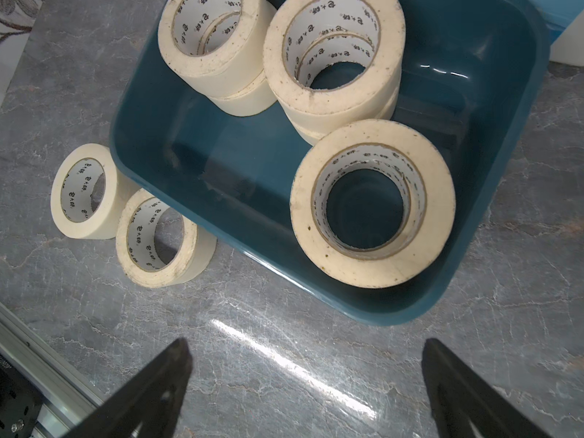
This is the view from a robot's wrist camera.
From the camera, how far is the spot at <319, 421>? Answer: 243 mm
Which is at less depth: the spot at <71, 221> or the spot at <243, 398>? Answer: the spot at <243, 398>
Give me the range from the camera to the spot at <70, 124>. Answer: 423 mm
need distance the spot at <191, 406> to the spot at <70, 124> Answer: 449 mm
